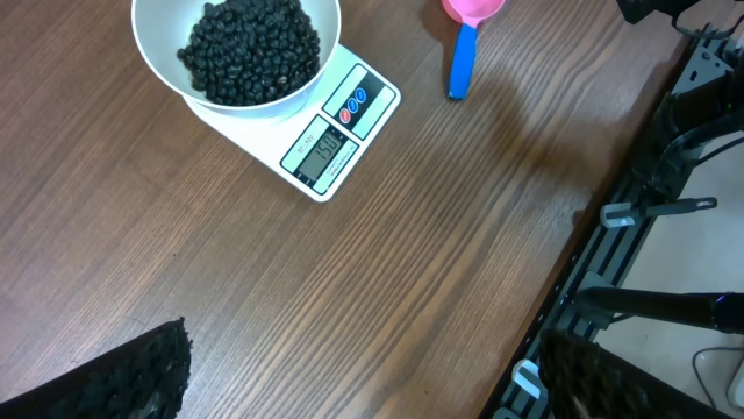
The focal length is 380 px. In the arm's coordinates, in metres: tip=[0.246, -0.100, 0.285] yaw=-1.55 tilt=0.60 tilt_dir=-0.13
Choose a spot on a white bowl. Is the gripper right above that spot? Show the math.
White bowl: pixel (164, 18)
Spot straight below the gripper: (341, 281)
Error right in the image ~ -0.163 m
Error up in the image ~ 0.229 m
Image right, in the arm's axes = (cos(yaw), sin(yaw)) = (cos(-1.55), sin(-1.55)) = (0.021, -1.000)
Image up, in the arm's axes = (-sin(yaw), cos(yaw)) = (1.000, 0.021)
Move = error right * image right + error up * image up = -0.163 * (0.021, -1.000) + 0.229 * (1.000, 0.021) = (0.226, 0.168) m
Target = tip + move = (0.246, -0.100) + (0.226, 0.168) = (0.472, 0.068) m
Distance to move = sqrt(0.226**2 + 0.168**2) = 0.282 m
Lined up (within 0.02 m)? 0.282 >= 0.02, so no
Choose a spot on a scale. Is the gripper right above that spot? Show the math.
Scale: pixel (310, 146)
Spot straight below the gripper: (341, 281)
Error right in the image ~ -0.035 m
Error up in the image ~ 0.137 m
Image right, in the arm's axes = (cos(yaw), sin(yaw)) = (cos(-1.55), sin(-1.55)) = (0.021, -1.000)
Image up, in the arm's axes = (-sin(yaw), cos(yaw)) = (1.000, 0.021)
Move = error right * image right + error up * image up = -0.035 * (0.021, -1.000) + 0.137 * (1.000, 0.021) = (0.136, 0.038) m
Target = tip + move = (0.246, -0.100) + (0.136, 0.038) = (0.382, -0.062) m
Distance to move = sqrt(0.136**2 + 0.038**2) = 0.141 m
Lined up (within 0.02 m)? 0.141 >= 0.02, so no
